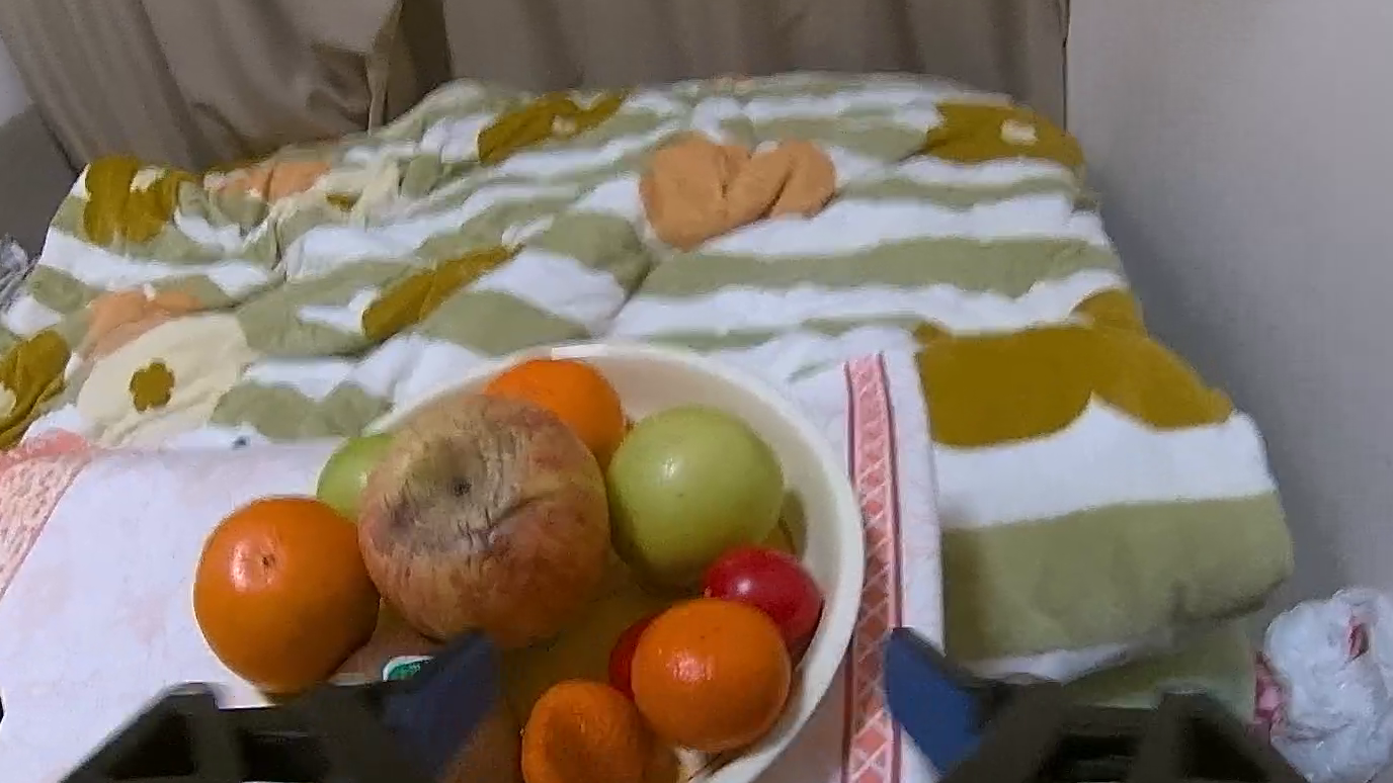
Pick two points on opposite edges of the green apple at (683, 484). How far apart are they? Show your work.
Real size ~ 4.7 cm
Edge pixels: (641, 421), (727, 550)
Size in the image = sqrt((727 - 641)**2 + (550 - 421)**2) = 155 px
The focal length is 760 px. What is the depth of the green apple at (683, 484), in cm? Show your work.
Depth = focal length * real size / size in the image = 760 * 4.7 / 155 = 23.0 cm
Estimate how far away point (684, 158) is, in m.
0.804
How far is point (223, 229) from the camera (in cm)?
94.2
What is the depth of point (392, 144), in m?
1.101
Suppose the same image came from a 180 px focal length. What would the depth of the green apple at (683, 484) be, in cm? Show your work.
Depth = focal length * real size / size in the image = 180 * 4.7 / 155 = 5.5 cm
